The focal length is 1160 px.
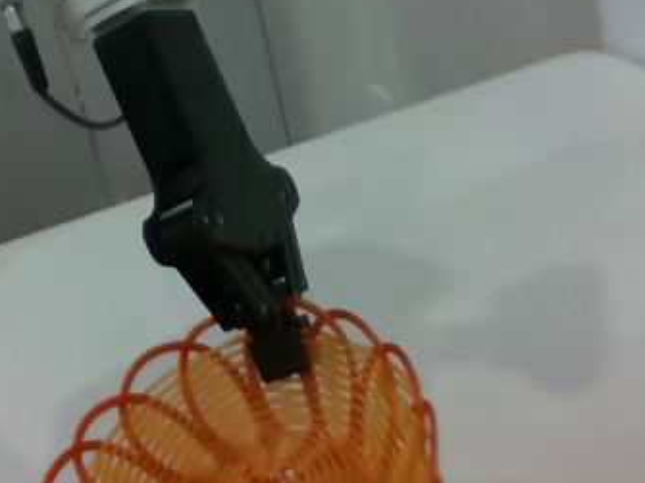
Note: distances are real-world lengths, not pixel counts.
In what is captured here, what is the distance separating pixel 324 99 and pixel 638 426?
1.43 metres

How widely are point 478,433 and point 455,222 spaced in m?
0.20

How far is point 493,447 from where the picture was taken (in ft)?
1.67

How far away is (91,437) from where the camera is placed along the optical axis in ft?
1.84

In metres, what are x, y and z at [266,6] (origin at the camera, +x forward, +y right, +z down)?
(2.014, -0.096, -0.409)

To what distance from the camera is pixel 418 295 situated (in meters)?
0.63

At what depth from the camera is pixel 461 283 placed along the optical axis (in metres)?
0.63

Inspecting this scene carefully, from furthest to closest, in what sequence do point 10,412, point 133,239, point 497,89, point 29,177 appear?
point 29,177 > point 497,89 > point 133,239 > point 10,412

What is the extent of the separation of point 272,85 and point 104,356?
61.77 inches

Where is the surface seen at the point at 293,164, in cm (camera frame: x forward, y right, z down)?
(80.6, -2.0, -5.3)

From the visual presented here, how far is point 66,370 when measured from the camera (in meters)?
0.62

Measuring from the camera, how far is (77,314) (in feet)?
2.19

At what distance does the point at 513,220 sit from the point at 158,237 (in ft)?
1.03

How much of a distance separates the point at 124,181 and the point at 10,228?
22.0 centimetres

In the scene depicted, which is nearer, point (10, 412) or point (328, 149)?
point (10, 412)

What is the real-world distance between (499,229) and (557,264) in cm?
5.1

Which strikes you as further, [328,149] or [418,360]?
[328,149]

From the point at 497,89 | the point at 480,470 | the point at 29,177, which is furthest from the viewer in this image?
the point at 29,177

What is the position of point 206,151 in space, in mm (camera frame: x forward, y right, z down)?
(417, -41, -33)

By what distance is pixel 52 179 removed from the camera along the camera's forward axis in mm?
2015

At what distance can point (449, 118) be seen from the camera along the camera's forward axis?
831mm

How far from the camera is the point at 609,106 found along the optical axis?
0.80 m

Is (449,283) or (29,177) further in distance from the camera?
(29,177)
